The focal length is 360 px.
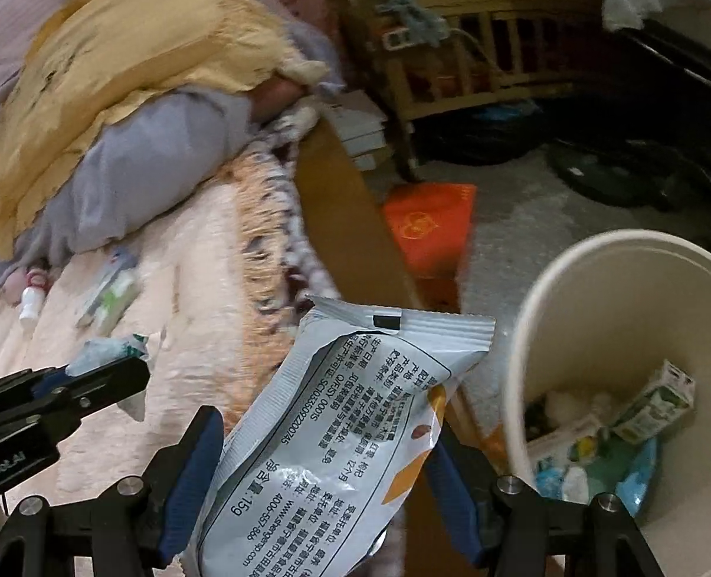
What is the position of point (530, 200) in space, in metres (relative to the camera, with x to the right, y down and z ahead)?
(0.493, -0.253, 0.920)

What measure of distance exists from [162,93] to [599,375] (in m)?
0.596

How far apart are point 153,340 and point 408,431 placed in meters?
0.292

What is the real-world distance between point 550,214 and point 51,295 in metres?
1.122

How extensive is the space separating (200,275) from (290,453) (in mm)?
263

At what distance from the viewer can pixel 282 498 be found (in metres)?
0.087

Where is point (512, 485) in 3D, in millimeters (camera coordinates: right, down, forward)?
(40, 47, 74)

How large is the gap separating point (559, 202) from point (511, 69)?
0.403 m

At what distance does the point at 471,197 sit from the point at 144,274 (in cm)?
70.4

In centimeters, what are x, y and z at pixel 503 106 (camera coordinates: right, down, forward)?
(45.2, -54.4, 92.7)

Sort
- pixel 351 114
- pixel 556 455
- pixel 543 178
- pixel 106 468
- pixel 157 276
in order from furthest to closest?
pixel 351 114 → pixel 543 178 → pixel 157 276 → pixel 556 455 → pixel 106 468

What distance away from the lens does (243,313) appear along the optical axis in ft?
0.893

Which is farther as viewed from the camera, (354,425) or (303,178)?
(303,178)

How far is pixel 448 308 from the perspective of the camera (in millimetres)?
753

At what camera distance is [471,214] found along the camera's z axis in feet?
2.587

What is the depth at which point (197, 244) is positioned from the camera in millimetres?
348

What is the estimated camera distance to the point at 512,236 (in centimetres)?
86.3

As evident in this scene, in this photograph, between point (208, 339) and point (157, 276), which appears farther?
point (157, 276)

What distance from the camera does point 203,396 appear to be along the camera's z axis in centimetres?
23.2

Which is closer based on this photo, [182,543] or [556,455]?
[182,543]

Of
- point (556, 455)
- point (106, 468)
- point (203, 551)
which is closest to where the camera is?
point (203, 551)

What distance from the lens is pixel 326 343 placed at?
118mm

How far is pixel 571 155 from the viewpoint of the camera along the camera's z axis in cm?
93.6
